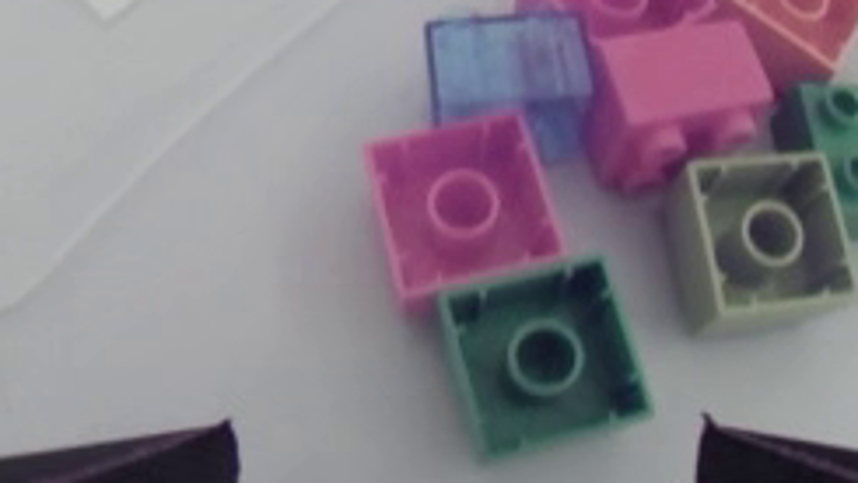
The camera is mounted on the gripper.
To slip past the green brick located at (x=852, y=120) without contact, should the gripper travel along the left or right part of the frame?
Answer: left
To move the view from the pink brick located at (x=464, y=197) over to the green brick located at (x=852, y=120), should the frame pan left or right?
Answer: right
